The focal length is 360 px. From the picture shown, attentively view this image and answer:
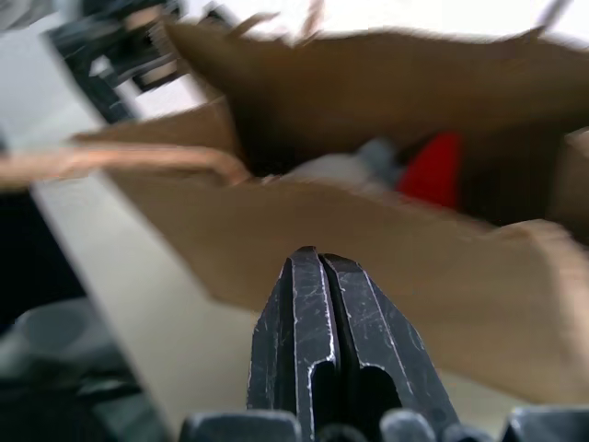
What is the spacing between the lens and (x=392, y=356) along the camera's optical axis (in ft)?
0.190

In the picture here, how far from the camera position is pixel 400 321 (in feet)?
0.212

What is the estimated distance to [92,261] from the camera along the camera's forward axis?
0.255 metres

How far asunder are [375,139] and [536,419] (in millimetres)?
162

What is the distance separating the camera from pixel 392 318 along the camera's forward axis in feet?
0.213

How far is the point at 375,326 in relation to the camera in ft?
0.204

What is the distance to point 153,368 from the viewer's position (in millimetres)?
206

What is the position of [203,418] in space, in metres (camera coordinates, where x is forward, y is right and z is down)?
(0.048, -0.011, 0.026)

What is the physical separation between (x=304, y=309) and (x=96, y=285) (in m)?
0.226

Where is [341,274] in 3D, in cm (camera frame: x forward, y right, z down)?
(7.4, 1.1, 1.0)

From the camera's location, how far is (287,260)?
0.266 feet

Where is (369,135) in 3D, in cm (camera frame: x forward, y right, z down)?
(19.1, 4.3, -4.7)

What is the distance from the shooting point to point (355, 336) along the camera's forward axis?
60mm

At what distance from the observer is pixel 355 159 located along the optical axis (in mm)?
186

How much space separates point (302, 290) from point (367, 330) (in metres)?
0.014
